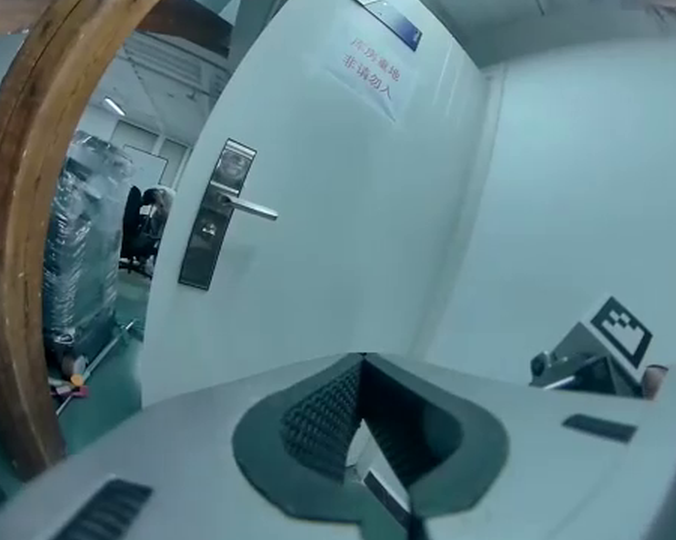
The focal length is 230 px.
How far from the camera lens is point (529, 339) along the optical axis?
22.46 inches

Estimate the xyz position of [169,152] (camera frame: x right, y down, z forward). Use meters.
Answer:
(-3.686, -2.382, 3.893)

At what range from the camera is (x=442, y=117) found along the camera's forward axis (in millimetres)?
673

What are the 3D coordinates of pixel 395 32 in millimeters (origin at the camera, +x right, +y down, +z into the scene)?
(177, -786, 495)

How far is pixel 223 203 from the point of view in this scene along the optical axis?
45.5 centimetres

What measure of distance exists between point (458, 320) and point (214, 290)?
0.792 metres

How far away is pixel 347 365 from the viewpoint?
0.102 m

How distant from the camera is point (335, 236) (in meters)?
0.610

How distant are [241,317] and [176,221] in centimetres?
26.9

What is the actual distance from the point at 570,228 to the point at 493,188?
32.6 cm

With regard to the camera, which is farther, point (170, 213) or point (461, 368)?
point (461, 368)

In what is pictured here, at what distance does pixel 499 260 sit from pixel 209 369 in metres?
0.953

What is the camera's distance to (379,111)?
562 mm

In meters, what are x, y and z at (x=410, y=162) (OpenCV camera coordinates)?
(0.236, -0.348, 0.660)

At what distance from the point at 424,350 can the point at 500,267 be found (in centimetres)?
43.6

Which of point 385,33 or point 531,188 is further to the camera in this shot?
point 531,188

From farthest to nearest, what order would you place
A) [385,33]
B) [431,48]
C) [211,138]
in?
[431,48], [385,33], [211,138]

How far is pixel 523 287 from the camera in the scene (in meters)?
0.609

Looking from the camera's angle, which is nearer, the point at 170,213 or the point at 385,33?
the point at 170,213

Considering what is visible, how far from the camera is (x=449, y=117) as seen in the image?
691 millimetres

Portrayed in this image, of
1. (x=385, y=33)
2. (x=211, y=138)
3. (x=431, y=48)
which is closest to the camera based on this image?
(x=211, y=138)

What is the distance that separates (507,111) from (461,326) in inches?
36.79

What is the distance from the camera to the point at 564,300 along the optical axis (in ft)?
1.648
